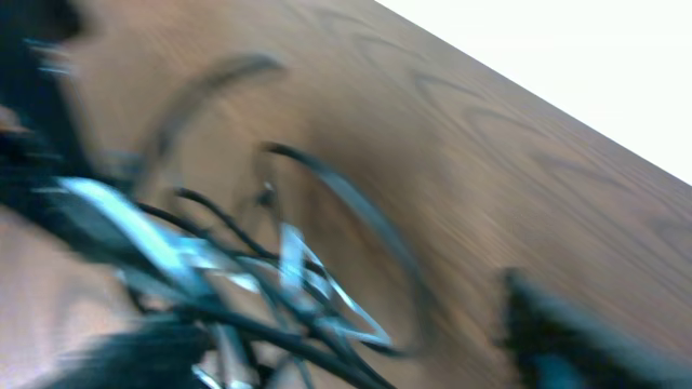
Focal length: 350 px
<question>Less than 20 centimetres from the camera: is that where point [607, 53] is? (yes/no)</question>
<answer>no</answer>
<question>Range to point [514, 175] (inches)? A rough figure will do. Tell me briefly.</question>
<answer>Point [514, 175] is at a depth of 16 inches.</answer>
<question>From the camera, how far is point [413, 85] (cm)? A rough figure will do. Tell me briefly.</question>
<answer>Point [413, 85] lies at roughly 48 centimetres from the camera.</answer>
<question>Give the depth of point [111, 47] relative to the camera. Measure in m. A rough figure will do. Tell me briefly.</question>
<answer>From where the picture was taken, point [111, 47] is about 0.49 metres away.</answer>
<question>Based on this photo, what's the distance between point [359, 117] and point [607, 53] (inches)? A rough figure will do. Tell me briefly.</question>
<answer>The estimated distance from point [607, 53] to point [359, 117] is 12 inches.</answer>
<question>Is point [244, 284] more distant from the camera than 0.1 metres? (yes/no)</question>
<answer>yes</answer>
